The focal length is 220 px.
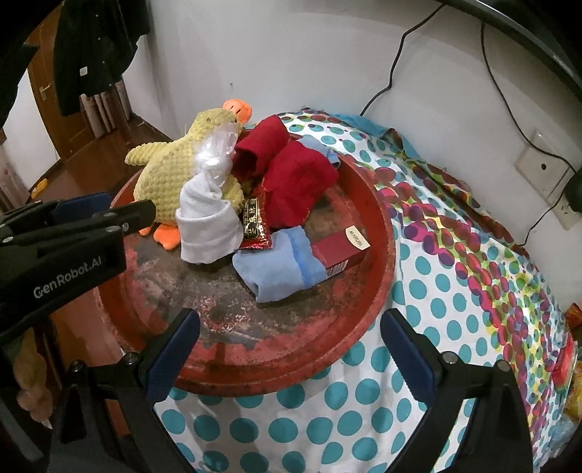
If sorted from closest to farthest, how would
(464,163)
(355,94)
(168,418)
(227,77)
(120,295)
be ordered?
(168,418) < (120,295) < (464,163) < (355,94) < (227,77)

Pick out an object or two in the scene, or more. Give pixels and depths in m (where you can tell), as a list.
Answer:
- red packet (563,360)
- dotted cloth (473,291): 0.195 m
- round red tray (382,233): 0.195 m
- yellow plush duck (174,170): 0.177 m
- white sock (207,226): 0.163 m
- dark red box (338,250): 0.181 m

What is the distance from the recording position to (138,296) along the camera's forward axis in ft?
0.565

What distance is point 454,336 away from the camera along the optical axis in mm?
171

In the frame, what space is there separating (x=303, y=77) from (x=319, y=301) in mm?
432

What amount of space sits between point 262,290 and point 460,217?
0.283 meters

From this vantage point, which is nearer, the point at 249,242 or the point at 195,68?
the point at 249,242

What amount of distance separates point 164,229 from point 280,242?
0.121 metres

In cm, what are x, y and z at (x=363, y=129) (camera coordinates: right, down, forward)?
(12.8, -20.5, 33.7)

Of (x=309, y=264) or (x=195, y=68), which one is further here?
(x=195, y=68)

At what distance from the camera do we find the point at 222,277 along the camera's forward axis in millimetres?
192

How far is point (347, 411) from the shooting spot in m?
0.139

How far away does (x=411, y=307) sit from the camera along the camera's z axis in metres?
0.186

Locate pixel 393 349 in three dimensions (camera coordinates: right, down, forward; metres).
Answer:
(0.051, 0.050, 0.094)

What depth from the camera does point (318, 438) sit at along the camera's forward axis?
0.126 m

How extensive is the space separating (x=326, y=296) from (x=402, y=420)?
136mm

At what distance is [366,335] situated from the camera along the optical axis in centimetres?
17.0

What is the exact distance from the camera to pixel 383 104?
1.022 feet
